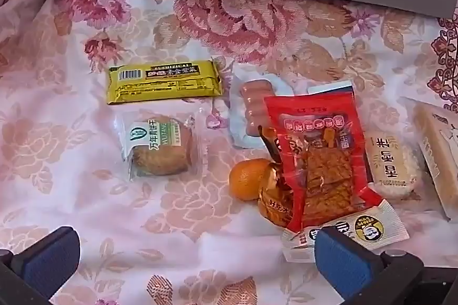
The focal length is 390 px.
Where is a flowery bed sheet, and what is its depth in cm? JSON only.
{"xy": [25, 69], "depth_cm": 40.1}
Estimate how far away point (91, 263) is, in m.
0.234
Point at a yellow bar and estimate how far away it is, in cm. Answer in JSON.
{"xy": [164, 82], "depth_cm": 37.2}
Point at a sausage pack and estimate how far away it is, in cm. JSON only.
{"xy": [254, 111], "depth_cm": 35.1}
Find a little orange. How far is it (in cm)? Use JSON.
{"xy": [249, 177], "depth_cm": 28.5}
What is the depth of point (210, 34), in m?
0.418
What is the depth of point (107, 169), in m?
0.303
